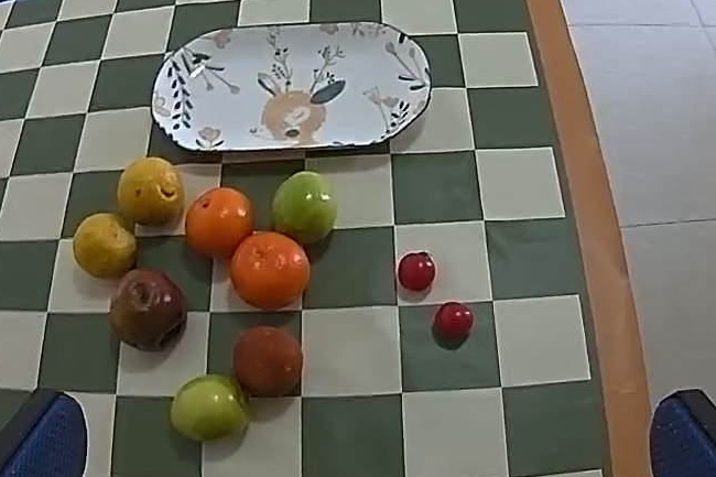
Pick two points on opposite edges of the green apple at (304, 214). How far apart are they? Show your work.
Physical span ≈ 6.0 cm
Edge pixels: (304, 171), (304, 244)
Span in the image = 244 - 171 = 73 px
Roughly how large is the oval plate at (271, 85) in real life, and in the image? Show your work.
Physical span ≈ 27.2 cm
Edge pixels: (152, 93), (430, 83)
Span in the image = √((430 - 152)² + (93 - 83)²) = 278 px
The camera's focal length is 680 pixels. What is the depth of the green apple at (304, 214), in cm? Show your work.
Depth = focal length · physical span / span in the image = 680 · 6.0 / 73 = 55.9 cm
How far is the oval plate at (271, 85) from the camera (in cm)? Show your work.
Depth = focal length · physical span / span in the image = 680 · 27.2 / 278 = 66.5 cm
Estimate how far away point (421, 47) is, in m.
0.69
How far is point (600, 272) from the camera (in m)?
0.55
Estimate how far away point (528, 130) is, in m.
0.63
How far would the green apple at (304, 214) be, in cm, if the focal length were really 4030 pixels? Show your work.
Depth = focal length · physical span / span in the image = 4030 · 6.0 / 73 = 331.2 cm
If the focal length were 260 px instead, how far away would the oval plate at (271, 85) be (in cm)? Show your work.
Depth = focal length · physical span / span in the image = 260 · 27.2 / 278 = 25.4 cm
